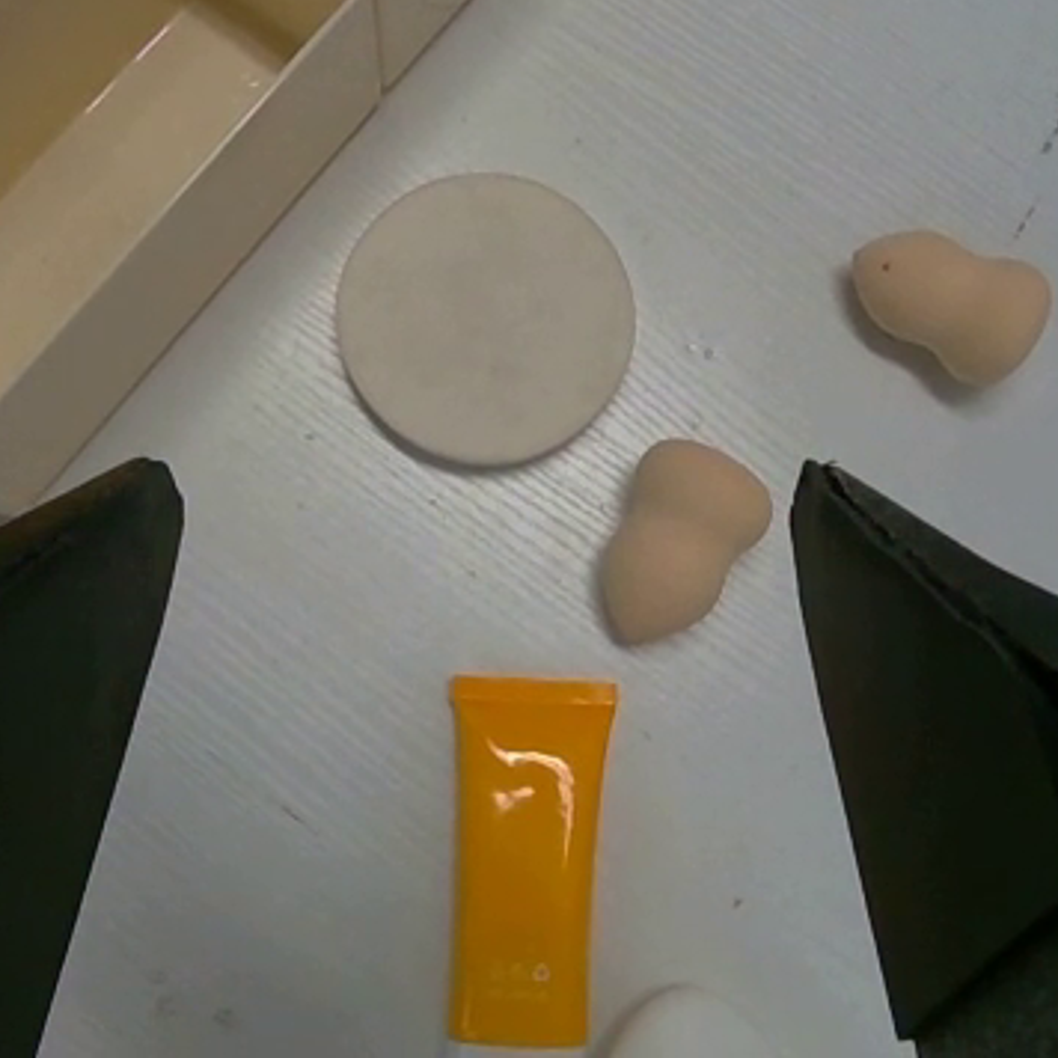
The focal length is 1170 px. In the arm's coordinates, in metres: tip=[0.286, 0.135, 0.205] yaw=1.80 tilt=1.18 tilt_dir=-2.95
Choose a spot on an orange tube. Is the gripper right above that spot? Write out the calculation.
Orange tube: pixel (536, 738)
Spot straight below the gripper: (458, 611)
Gap right in the picture ≈ 0.022 m
Gap up in the picture ≈ -0.035 m
Picture right, in the arm's axes = (cos(yaw), sin(yaw)) = (cos(1.80), sin(1.80)) = (-0.227, 0.974)
Picture up, in the arm's axes = (-sin(yaw), cos(yaw)) = (-0.974, -0.227)
Move = gap right × picture right + gap up × picture up = 0.022 × (-0.227, 0.974) + (-0.035) × (-0.974, -0.227) = (0.029, 0.029) m
New position = tip + move = (0.286, 0.135) + (0.029, 0.029) = (0.315, 0.164) m
Distance to move = √(0.029² + 0.029²) = 0.041 m
Lined up (within 0.02 m)? 0.041 ≥ 0.02, so no
